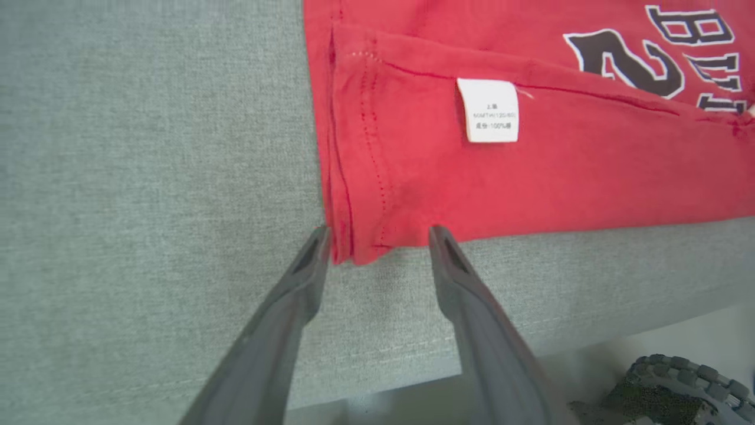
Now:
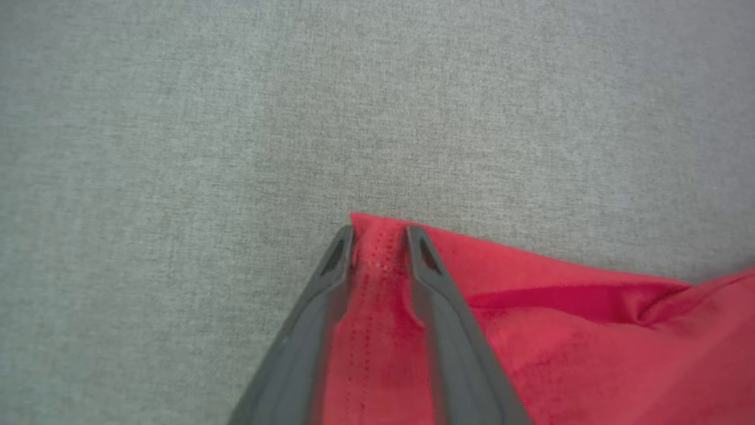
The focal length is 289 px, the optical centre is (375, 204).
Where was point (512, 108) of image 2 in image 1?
out of view
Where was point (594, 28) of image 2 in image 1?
out of view
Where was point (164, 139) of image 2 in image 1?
out of view
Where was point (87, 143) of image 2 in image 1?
out of view
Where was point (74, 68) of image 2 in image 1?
out of view
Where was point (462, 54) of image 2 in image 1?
out of view
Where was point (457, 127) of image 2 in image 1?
out of view
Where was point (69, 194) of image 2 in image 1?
out of view
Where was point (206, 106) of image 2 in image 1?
out of view
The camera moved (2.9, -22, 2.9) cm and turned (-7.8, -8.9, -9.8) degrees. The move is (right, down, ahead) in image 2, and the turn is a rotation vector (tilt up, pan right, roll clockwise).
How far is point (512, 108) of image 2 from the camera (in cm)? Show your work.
In image 1: out of view, so can't triangulate
Depth ~ 11.3 cm
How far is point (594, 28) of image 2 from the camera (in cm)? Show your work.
In image 1: out of view, so can't triangulate
Depth ~ 12.4 cm
